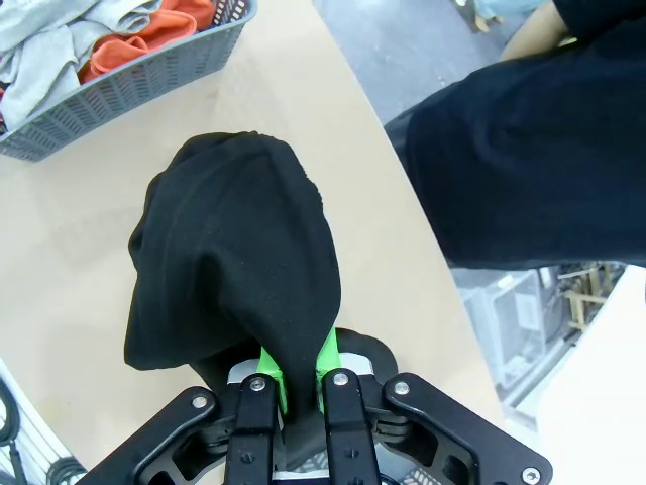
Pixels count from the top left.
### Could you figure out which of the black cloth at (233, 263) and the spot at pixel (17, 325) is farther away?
spot at pixel (17, 325)

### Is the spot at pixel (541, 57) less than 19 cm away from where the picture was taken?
no

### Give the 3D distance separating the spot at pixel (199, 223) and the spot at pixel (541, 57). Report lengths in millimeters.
492

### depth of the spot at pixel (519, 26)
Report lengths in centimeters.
182.0

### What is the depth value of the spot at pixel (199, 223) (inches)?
4.4

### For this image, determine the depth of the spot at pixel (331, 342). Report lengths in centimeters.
12.0

